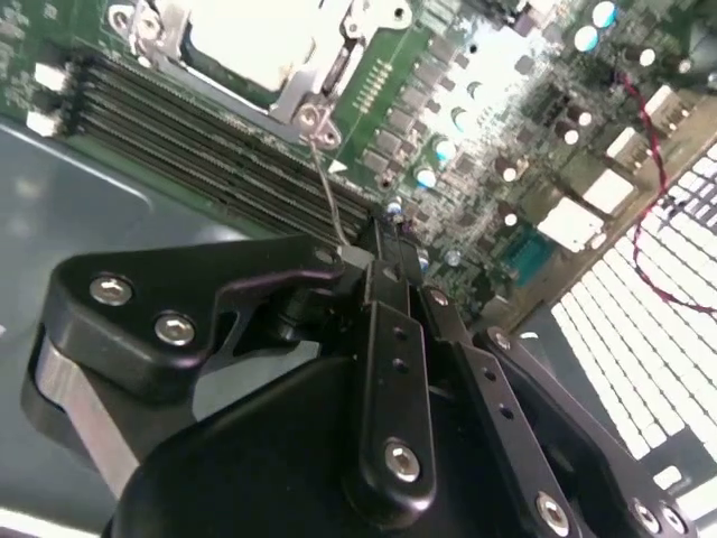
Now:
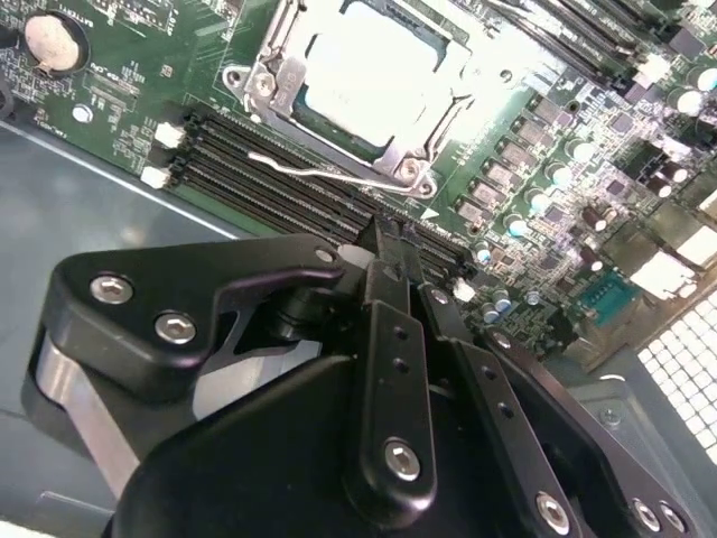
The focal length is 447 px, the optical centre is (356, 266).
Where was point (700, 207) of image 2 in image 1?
[610, 155]
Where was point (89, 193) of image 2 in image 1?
out of view
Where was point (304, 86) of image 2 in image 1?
[188, 25]
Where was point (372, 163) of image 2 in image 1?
[268, 109]
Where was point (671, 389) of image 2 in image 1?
[577, 340]
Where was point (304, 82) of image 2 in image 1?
[188, 20]
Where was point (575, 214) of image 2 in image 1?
[487, 166]
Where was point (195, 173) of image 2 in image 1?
[90, 122]
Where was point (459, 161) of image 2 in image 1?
[362, 109]
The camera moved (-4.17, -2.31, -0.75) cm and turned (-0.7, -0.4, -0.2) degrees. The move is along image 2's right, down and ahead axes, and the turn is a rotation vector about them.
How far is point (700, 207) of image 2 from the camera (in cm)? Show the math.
In image 1: (610, 155)
Lens distortion: small
Without the rotation = (610, 155) rotated by (0.7, 0.4, 0.2) degrees = (615, 150)
Disparity in x = 615 - 700 = -85 px
Pixels from centre = 615 - 356 = 259 px
Depth = (focal length * move right - pixels from centre * move ahead) / disparity = (447 * (-4.17) - 259 * (-0.75)) / (-85) = (-1863.99 - (-194.25)) / (-85) = -1669.74 / (-85) = 19.6 cm
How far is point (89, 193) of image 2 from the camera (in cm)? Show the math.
In image 1: out of view, so can't triangulate
Depth: about 19.5 cm
